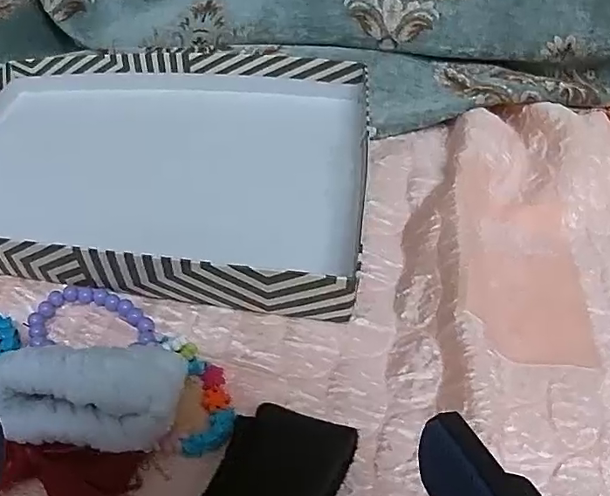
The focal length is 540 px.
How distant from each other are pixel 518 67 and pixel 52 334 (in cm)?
44.0

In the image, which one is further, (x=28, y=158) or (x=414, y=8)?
(x=414, y=8)

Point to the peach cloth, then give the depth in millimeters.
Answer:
(546, 348), 268 millimeters

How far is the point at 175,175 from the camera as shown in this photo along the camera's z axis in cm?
36.3

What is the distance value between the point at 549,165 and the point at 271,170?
0.675ft

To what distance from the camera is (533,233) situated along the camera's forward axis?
0.334 meters

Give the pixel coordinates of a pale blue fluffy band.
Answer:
[84,400]

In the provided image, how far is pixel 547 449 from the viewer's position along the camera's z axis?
0.733 feet

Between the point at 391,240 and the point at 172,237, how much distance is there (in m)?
0.134

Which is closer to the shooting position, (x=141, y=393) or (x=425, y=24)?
(x=141, y=393)

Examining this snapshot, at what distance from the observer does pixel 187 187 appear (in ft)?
1.166

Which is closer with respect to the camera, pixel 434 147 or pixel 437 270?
pixel 437 270

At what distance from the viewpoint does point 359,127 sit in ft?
1.293

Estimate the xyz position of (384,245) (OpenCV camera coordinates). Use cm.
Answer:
(4.9, -0.1, 32.6)

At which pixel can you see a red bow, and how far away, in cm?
(67,471), 18.8 cm

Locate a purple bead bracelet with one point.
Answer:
[92,308]

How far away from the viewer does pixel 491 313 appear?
270 mm

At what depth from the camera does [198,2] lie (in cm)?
45.4

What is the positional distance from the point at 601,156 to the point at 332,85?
0.223m

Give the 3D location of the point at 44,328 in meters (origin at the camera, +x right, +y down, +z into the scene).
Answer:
(-0.140, 0.044, 0.264)

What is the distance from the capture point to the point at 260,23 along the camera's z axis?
44.6 centimetres
